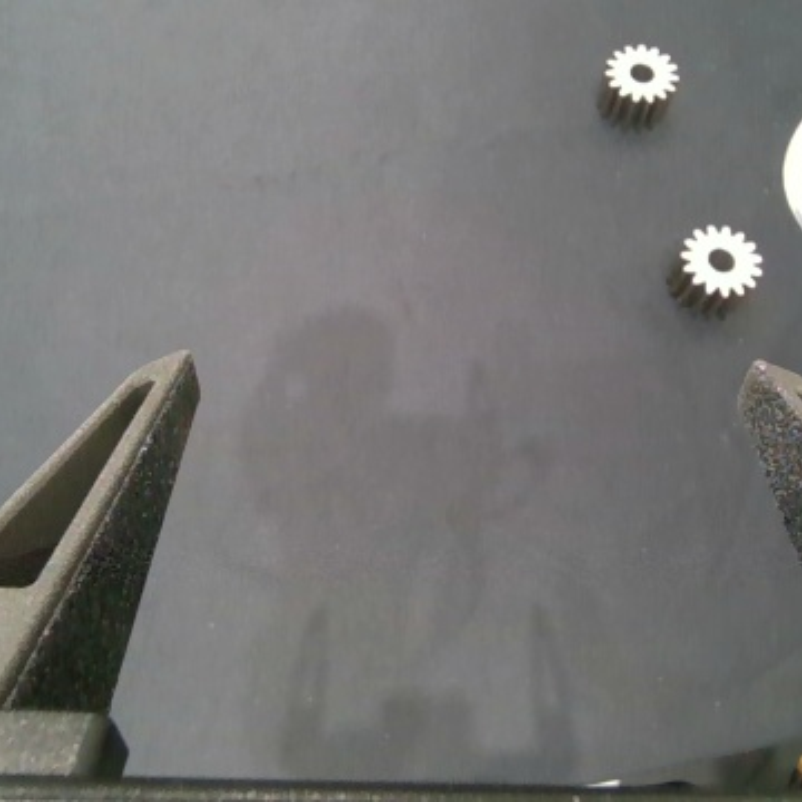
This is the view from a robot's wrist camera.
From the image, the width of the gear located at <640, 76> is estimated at 4.0cm.
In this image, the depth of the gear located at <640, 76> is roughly 42.7cm.
